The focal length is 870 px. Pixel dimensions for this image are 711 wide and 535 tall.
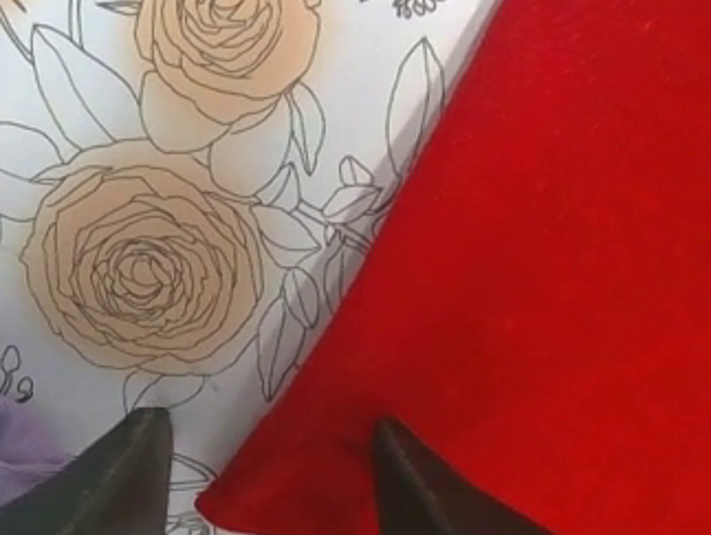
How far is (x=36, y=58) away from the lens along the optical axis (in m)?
0.12

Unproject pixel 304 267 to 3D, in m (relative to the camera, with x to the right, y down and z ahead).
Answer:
(-0.008, 0.000, 0.140)

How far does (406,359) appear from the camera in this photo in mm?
145

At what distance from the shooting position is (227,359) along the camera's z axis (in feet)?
0.48

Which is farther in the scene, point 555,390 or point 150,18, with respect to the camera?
point 555,390

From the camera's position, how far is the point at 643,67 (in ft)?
0.43

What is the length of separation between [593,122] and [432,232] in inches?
1.12

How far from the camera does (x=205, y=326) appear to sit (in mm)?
142

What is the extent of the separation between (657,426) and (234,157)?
0.285 feet

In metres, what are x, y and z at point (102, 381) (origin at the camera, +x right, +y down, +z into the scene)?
(-0.044, 0.020, 0.145)

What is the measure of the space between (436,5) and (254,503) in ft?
0.29

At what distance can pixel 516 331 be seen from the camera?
0.475 ft

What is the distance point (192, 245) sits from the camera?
0.14 meters

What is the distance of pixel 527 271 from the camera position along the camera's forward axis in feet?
0.46

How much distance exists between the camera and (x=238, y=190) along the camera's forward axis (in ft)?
0.44

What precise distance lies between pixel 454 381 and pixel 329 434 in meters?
0.02

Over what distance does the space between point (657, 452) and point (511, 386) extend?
1.22 inches

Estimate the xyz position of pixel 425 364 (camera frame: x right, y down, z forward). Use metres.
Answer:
(0.012, 0.016, 0.146)

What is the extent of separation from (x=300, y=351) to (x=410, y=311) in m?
0.02

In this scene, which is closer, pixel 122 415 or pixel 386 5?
pixel 386 5
